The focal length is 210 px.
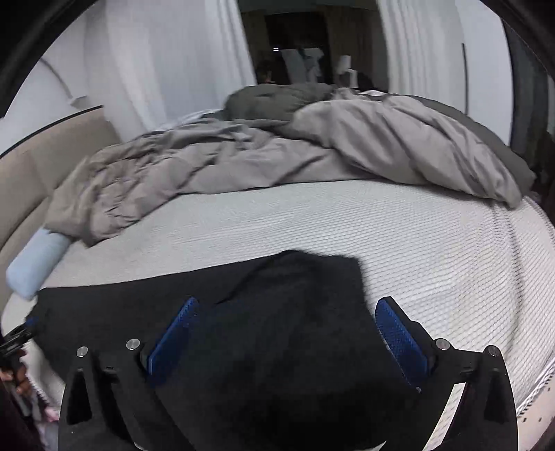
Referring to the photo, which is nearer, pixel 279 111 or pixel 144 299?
pixel 144 299

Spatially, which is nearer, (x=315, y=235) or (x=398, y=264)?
(x=398, y=264)

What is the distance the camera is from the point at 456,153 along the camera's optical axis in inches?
12.99

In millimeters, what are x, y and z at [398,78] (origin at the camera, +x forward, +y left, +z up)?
(1279, -987, 1380)

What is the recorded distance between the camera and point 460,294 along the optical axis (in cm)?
22.0

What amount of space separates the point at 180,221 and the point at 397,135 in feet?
1.93

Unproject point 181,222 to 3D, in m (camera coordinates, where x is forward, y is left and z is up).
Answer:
(0.522, 0.278, 0.038)

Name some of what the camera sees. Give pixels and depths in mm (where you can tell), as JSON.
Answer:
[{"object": "beige headboard", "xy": [41, 163]}, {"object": "pants", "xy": [277, 312]}, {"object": "mattress", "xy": [433, 243], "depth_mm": 307}]

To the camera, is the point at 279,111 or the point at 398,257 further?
the point at 279,111

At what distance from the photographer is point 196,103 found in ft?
4.81

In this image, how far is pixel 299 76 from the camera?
2922 mm

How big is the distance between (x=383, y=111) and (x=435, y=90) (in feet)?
5.53

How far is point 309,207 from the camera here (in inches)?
18.25

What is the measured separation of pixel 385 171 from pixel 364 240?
225 millimetres

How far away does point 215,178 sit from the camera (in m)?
0.62

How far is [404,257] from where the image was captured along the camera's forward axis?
0.30 m

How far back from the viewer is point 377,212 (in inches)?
16.02

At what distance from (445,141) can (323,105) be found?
338mm
